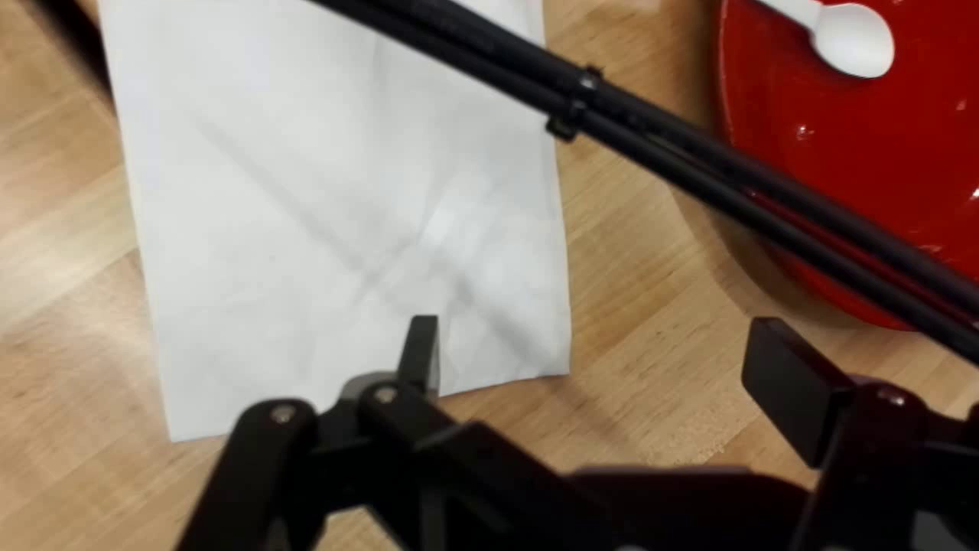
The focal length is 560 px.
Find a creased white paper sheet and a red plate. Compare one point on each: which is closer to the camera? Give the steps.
Creased white paper sheet: pixel (336, 223), depth: about 22.5 cm
Red plate: pixel (857, 161), depth: about 28.6 cm
Compare the depths: 22.5 < 28.6
Closer to the camera: creased white paper sheet
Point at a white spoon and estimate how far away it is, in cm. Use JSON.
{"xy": [853, 40], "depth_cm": 27.5}
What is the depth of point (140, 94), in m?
0.203
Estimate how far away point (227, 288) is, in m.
0.216
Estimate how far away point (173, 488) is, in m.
0.214
